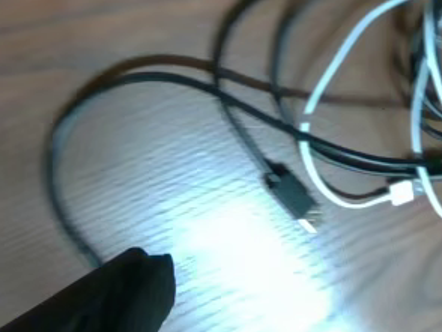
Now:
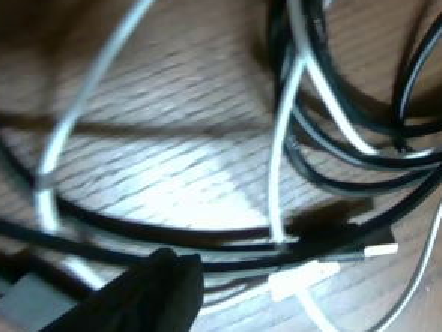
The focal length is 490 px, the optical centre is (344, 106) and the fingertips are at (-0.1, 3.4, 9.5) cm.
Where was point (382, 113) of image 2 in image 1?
out of view
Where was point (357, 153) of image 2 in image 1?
out of view
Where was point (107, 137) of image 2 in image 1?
[326, 102]
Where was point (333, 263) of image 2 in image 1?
[429, 182]
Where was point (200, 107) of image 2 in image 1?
[367, 90]
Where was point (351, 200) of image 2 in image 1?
[438, 148]
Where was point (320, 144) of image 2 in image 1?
[426, 111]
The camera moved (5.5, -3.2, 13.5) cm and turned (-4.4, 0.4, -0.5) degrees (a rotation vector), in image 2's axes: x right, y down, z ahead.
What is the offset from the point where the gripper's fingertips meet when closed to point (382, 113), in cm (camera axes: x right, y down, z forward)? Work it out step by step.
Match in image 1: out of view, so can't triangulate
Depth: about 17.8 cm
Right of the camera = (x - centre x) * depth / focal length = (382 - 344) * 17.8 / 490 = 1.4 cm
Down from the camera = (y - centre y) * depth / focal length = (113 - 106) * 17.8 / 490 = 0.3 cm
From the fingertips = (right, down, depth) - fingertips = (1.4, 0.3, 17.8) - (-0.1, 3.4, 9.5) = (1.5, -3.1, 8.3) cm
Between the fingers? no
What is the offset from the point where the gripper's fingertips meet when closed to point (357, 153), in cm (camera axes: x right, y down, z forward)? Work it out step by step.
Match in image 1: out of view, so can't triangulate
Depth: about 16.9 cm
Right of the camera = (x - centre x) * depth / focal length = (357 - 344) * 16.9 / 490 = 0.4 cm
Down from the camera = (y - centre y) * depth / focal length = (153 - 106) * 16.9 / 490 = 1.6 cm
From the fingertips = (right, down, depth) - fingertips = (0.4, 1.6, 16.9) - (-0.1, 3.4, 9.5) = (0.5, -1.8, 7.4) cm
Between the fingers? no
